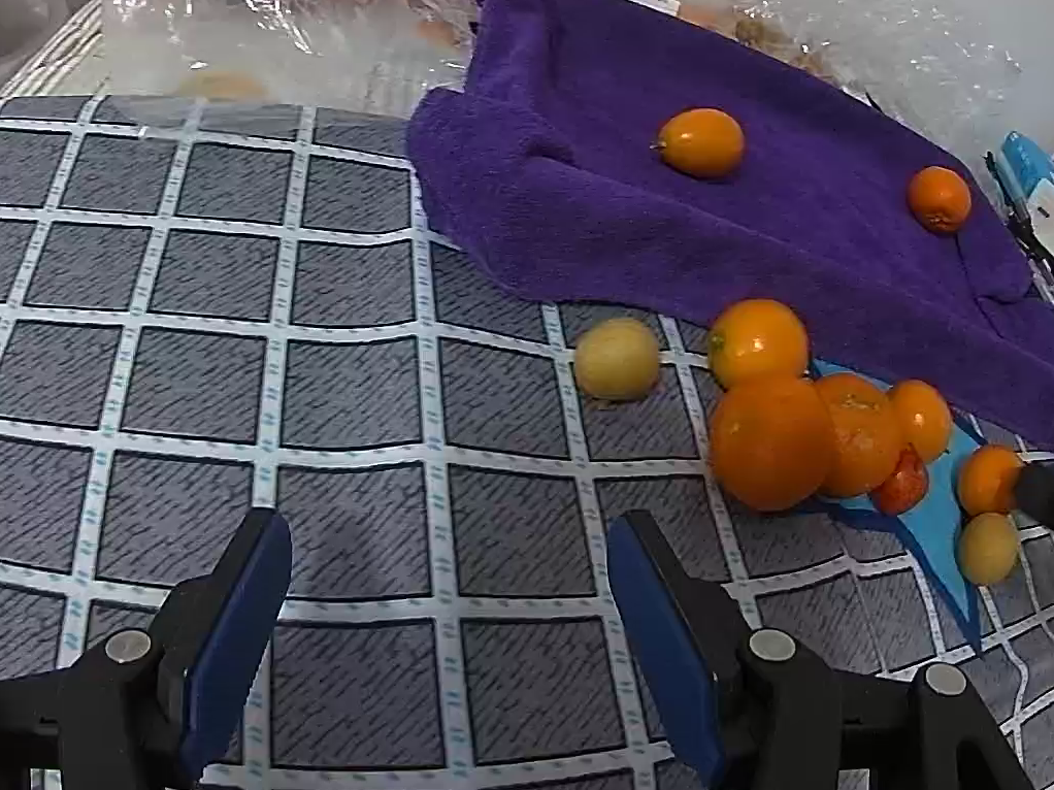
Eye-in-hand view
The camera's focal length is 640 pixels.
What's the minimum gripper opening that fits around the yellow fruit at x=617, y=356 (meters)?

0.024

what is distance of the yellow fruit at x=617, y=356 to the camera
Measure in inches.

6.8

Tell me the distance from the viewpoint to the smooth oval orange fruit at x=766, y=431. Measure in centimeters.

15.2

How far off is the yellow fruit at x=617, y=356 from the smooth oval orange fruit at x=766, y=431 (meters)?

0.047

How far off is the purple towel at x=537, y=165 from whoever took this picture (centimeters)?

17.6

